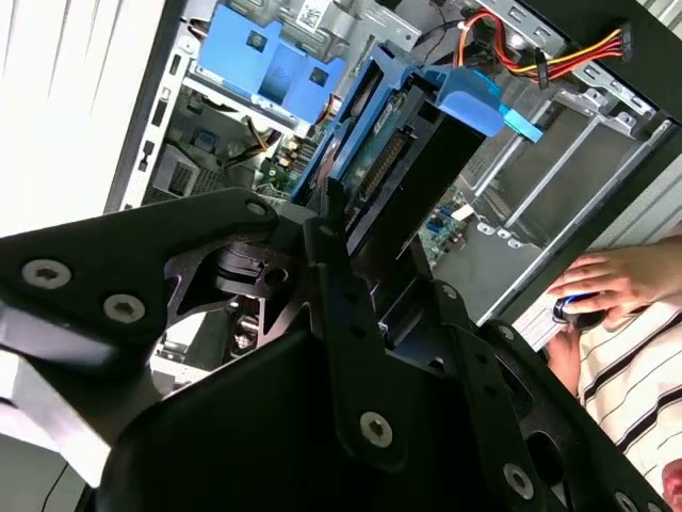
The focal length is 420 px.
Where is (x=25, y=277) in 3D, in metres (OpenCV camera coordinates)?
(-0.048, 0.004, 0.064)

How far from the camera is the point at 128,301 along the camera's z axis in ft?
0.226

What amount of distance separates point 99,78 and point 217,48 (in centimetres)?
23.5

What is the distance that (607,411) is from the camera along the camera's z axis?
0.686 m

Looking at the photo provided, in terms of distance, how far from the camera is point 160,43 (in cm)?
24.9

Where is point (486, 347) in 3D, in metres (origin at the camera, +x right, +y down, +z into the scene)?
(0.035, 0.023, 0.102)

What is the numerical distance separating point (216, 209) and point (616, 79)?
301mm

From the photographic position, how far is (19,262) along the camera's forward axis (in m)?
0.066

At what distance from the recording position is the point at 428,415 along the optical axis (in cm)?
7.9

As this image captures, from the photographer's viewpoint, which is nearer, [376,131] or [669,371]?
[376,131]

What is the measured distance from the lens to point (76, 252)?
0.072 m

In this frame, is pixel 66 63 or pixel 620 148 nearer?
pixel 620 148

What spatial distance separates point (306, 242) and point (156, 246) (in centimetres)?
3.9

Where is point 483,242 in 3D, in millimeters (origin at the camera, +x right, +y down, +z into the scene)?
(161, -13, 473)

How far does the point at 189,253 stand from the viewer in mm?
87

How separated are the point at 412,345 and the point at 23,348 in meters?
0.090

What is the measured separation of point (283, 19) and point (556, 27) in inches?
6.65

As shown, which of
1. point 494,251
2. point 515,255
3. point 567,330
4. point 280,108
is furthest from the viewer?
point 567,330

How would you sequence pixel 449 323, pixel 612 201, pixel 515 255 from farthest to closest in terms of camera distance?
pixel 515 255
pixel 612 201
pixel 449 323

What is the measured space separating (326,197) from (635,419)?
732mm

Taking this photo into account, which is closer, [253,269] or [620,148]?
[253,269]

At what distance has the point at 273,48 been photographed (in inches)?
9.99

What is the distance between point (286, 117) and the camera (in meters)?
0.285
